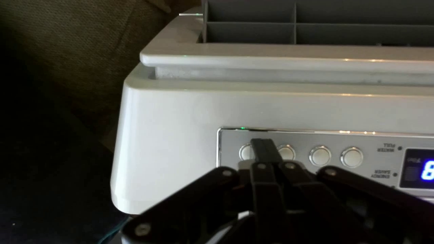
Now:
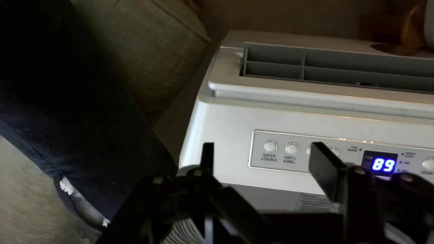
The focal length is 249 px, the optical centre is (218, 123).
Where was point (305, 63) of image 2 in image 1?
[297, 18]
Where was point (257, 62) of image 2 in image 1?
[224, 23]
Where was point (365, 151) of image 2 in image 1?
[408, 151]
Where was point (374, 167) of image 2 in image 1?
[424, 176]
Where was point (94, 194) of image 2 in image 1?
out of view
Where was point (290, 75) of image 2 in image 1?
[275, 39]
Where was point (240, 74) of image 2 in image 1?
[198, 43]
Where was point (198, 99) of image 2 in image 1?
[127, 83]
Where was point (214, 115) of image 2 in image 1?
[153, 108]
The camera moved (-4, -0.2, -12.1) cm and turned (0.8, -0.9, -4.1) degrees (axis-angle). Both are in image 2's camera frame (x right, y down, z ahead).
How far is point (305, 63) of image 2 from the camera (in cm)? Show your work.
Same point in image 1: (297, 18)
Lens distortion: small
Corrected for the turn = (297, 18) rotated by (-0.8, 0.9, 4.1) degrees = (308, 28)
Disparity in y = 28 - 63 = -35 px
Pixels from centre = 28 - 123 = -95 px
Depth = (focal length * move down - pixels from centre * move ahead) / disparity = (249 * (-0.2) - (-95) * (-12.1)) / (-35) = (-49.8 - 1149.5) / (-35) = -1199.3 / (-35) = 34.3 cm
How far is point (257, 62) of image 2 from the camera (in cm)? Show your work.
Same point in image 1: (224, 23)
Lens distortion: small
Corrected for the turn = (224, 23) rotated by (-0.8, 0.9, 4.1) degrees = (235, 28)
Disparity in y = 28 - 62 = -34 px
Pixels from centre = 28 - 123 = -95 px
Depth = (focal length * move down - pixels from centre * move ahead) / disparity = (249 * (-0.2) - (-95) * (-12.1)) / (-34) = (-49.8 - 1149.5) / (-34) = -1199.3 / (-34) = 35.3 cm
